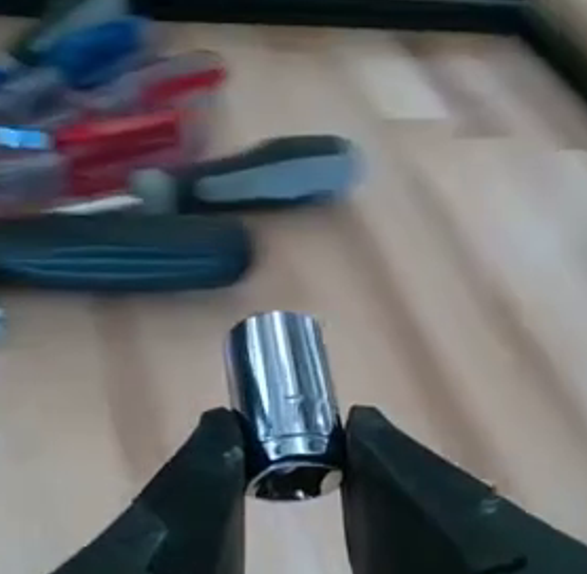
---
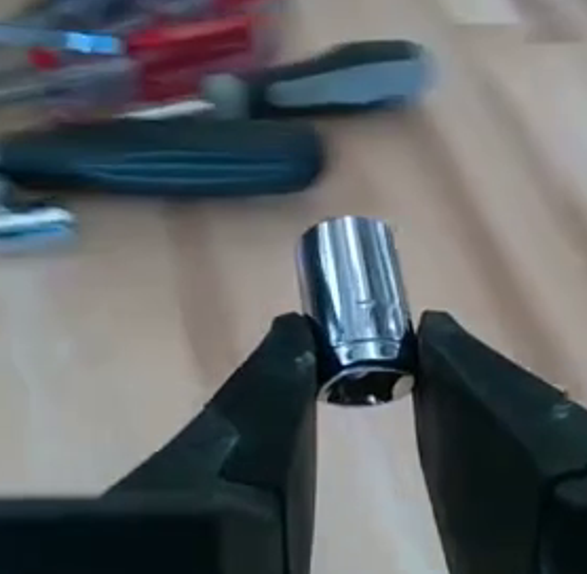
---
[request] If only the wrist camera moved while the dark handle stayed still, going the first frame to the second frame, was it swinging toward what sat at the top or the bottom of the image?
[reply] the bottom
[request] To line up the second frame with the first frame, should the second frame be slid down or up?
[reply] down
